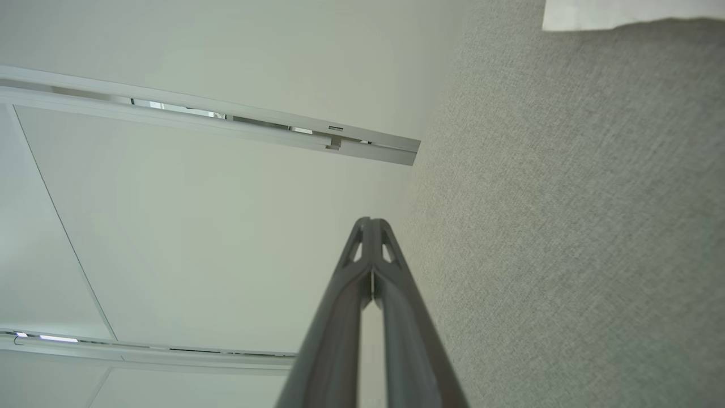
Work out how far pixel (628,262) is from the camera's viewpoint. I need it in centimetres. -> It's about 12.2 cm away.
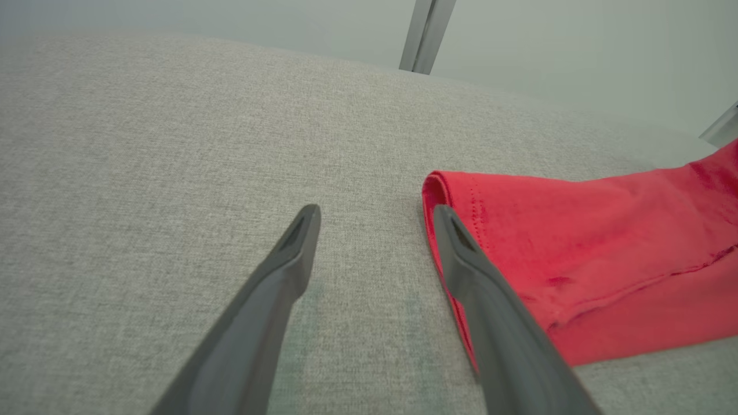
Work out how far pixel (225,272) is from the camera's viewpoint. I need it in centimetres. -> It's about 12.9 cm away.
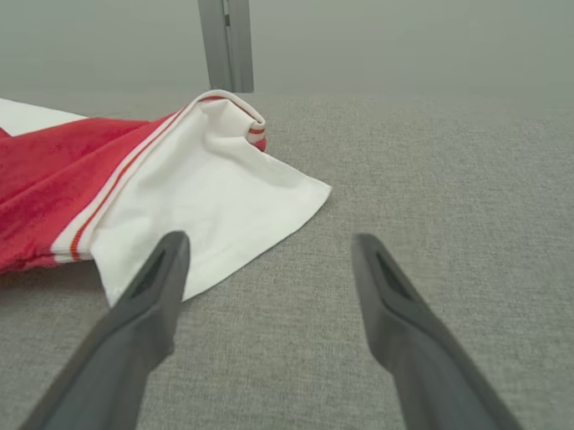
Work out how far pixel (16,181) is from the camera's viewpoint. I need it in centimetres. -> It's about 19.0 cm away.
